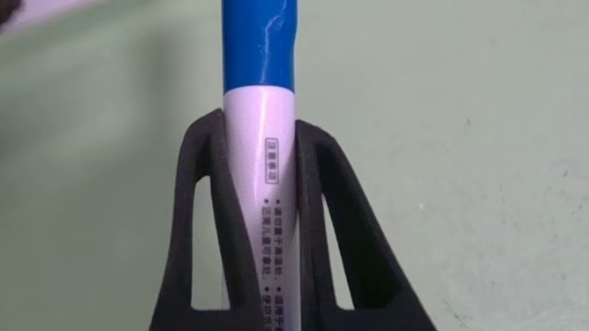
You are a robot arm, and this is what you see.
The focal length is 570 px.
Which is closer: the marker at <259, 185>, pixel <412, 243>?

The marker at <259, 185>.

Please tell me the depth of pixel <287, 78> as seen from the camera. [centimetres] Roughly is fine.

12 centimetres.

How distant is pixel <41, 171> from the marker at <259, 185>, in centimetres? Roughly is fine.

11 centimetres.

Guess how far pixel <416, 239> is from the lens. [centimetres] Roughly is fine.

18 centimetres.

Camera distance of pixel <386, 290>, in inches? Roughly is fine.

4 inches.

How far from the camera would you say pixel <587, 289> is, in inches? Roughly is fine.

7 inches.

